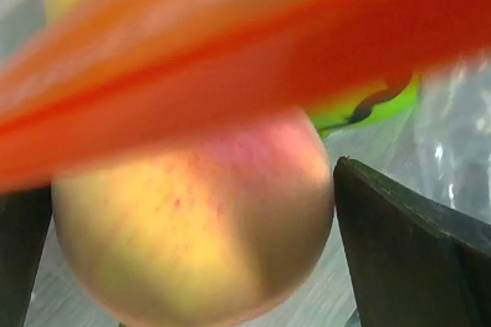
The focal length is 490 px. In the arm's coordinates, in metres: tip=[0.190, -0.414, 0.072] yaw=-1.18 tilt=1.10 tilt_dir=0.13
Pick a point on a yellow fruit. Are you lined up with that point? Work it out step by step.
Yellow fruit: pixel (188, 239)
Spot straight below the gripper: (193, 165)
Gap right in the picture ≈ -0.016 m
Gap up in the picture ≈ -0.018 m
Picture right, in the arm's axes = (cos(yaw), sin(yaw)) = (cos(-1.18), sin(-1.18)) = (0.381, -0.925)
Picture up, in the arm's axes = (-sin(yaw), cos(yaw)) = (0.925, 0.381)
Move = gap right · picture right + gap up · picture up = -0.016 · (0.381, -0.925) + (-0.018) · (0.925, 0.381) = (-0.023, 0.008) m
New position = tip + move = (0.190, -0.414) + (-0.023, 0.008) = (0.167, -0.406) m
Length of the move = √((-0.023)² + 0.008²) = 0.024 m
Lined up (within 0.02 m)? 0.024 ≥ 0.02, so no
